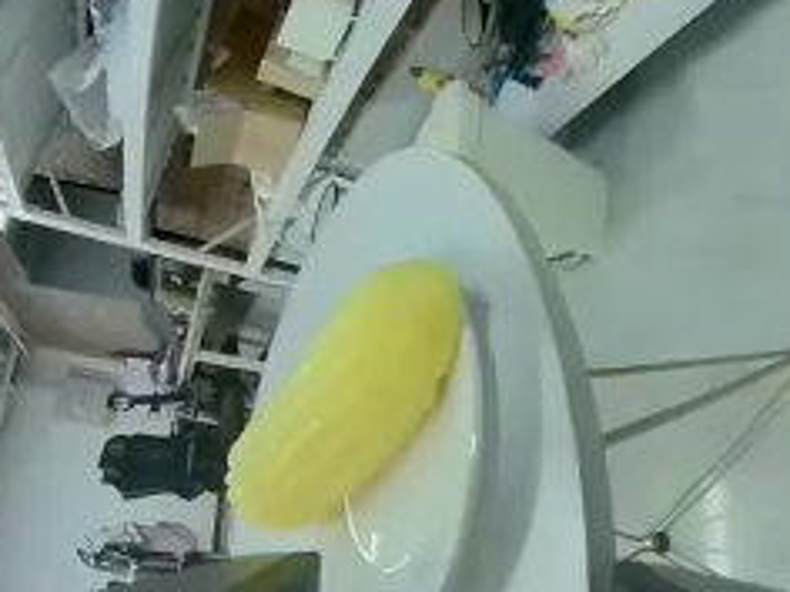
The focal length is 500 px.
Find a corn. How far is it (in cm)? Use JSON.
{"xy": [366, 386], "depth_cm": 14.4}
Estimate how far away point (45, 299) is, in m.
3.329
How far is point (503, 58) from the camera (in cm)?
111.8
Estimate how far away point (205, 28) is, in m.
1.317
